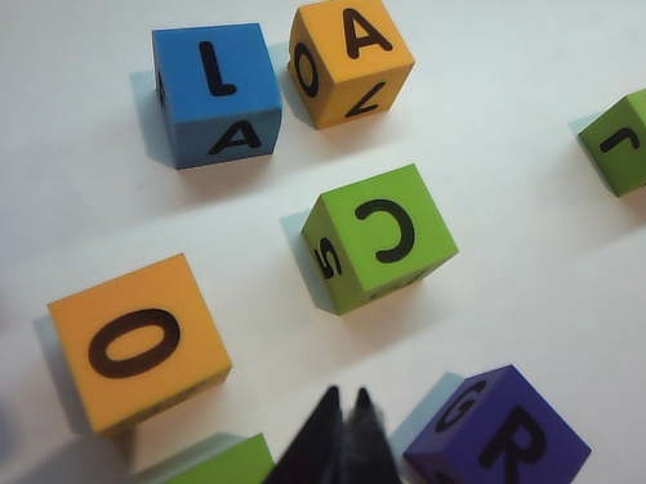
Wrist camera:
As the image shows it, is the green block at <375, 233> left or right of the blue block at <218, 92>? right
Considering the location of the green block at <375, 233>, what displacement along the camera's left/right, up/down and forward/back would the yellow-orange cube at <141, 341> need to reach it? right 8.5 centimetres / up 3.5 centimetres / forward 4.8 centimetres
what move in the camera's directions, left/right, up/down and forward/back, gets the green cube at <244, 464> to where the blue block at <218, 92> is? left 2.9 centimetres / up 14.3 centimetres / forward 6.0 centimetres
